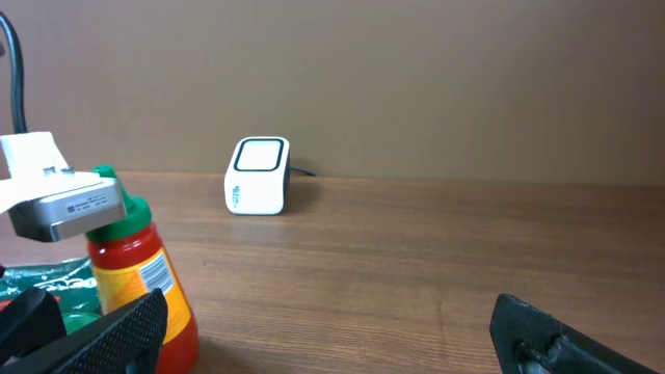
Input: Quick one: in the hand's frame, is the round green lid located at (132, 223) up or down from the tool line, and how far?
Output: Down by 4.3 cm.
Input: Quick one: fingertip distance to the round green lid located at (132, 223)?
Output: 18.0 cm.
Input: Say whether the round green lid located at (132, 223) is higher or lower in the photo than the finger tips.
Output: Higher.
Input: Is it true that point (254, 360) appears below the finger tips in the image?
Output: Yes.
